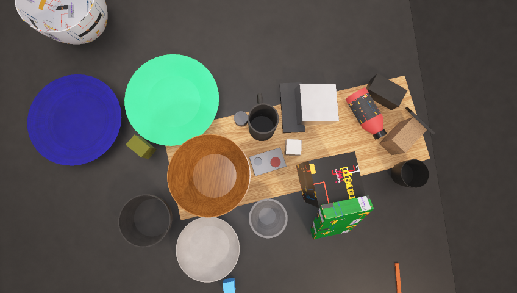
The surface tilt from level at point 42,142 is 25 deg.
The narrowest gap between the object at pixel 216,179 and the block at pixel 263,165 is 19mm.
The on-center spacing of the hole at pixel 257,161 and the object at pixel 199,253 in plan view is 228mm.
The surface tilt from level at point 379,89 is 0 deg.
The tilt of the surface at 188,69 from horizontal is 22 deg.
